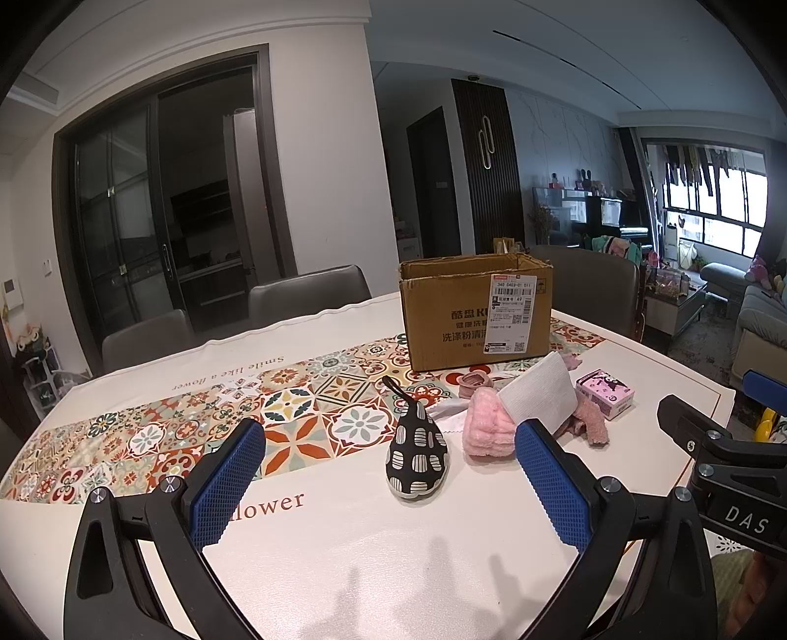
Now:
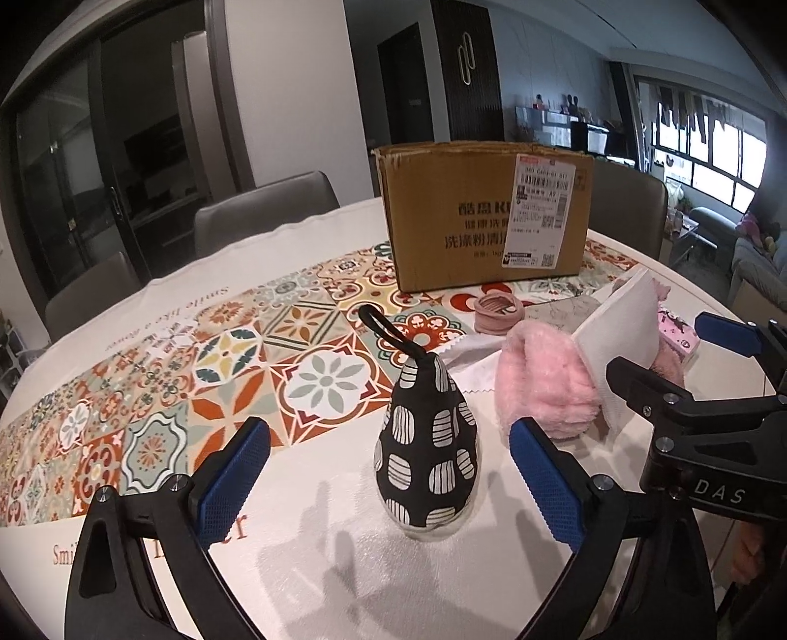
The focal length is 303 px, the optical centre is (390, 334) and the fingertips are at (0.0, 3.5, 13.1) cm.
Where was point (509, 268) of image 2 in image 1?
[489, 354]
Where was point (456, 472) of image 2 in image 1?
[428, 463]
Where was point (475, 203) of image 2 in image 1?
[463, 310]
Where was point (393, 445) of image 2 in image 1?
[395, 446]
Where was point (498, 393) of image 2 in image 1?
[464, 432]
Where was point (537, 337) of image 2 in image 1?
[480, 395]
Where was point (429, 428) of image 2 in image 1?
[412, 435]
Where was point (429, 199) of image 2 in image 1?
[431, 309]
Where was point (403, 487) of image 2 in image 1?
[398, 468]
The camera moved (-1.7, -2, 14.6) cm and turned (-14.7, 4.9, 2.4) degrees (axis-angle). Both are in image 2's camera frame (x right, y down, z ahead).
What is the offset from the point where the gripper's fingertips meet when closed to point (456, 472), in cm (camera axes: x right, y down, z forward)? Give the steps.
Match in image 1: (428, 463)
Lens distortion: small
Corrected for the turn = (428, 463) rotated by (14.7, -4.9, -2.4) degrees = (403, 377)
Disparity in y = 377 - 472 = -95 px
Pixels from centre = 377 - 334 = 43 px
Depth = (focal length × move down - pixels from centre × move ahead) / disparity = (303 × (-2) - 43 × 14.6) / (-95) = (-606 - 627.8) / (-95) = -1233.8 / (-95) = 13.0 cm
Right of the camera ≈ 3.1 cm
Down from the camera ≈ 6.4 cm
Offset = (right, down, depth) - fingertips = (3.1, 6.4, 13.0) - (0.0, 3.5, 13.1) = (3.1, 2.9, -0.1) cm
Between the fingers? no
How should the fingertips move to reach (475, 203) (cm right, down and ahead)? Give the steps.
Match in image 1: (463, 310)
Lens distortion: too large to triangulate
Estimated depth ≈ 26.2 cm
Right of the camera ≈ 8.2 cm
Down from the camera ≈ -12.5 cm
Offset = (right, down, depth) - fingertips = (8.2, -12.5, 26.2) - (0.0, 3.5, 13.1) = (8.2, -16.0, 13.1) cm
Between the fingers? no
